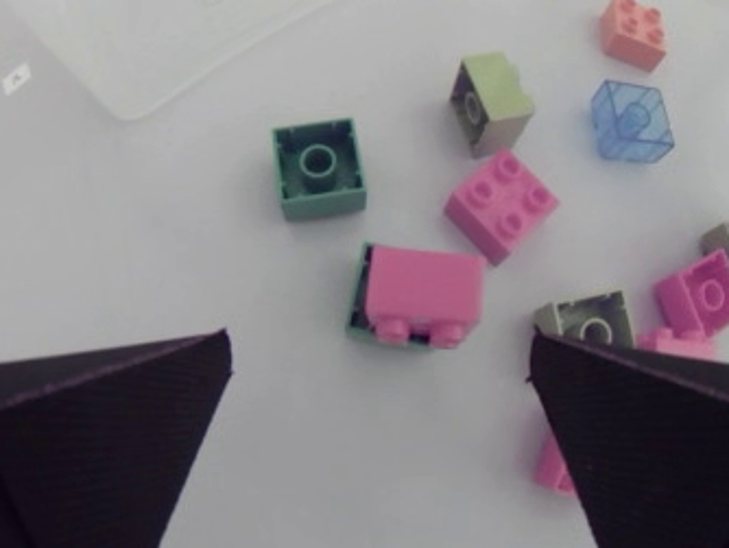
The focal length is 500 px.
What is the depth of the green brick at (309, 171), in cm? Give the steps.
True size ~ 3.1 cm
Opposite edges: (278, 176), (358, 164)
Apparent size = sqrt((358 - 278)**2 + (176 - 164)**2) = 81 px
Distance = focal length * true size / apparent size = 500 * 3.1 / 81 = 19.1 cm
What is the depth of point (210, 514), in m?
0.152
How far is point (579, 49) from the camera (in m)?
0.236
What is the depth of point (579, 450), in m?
0.079
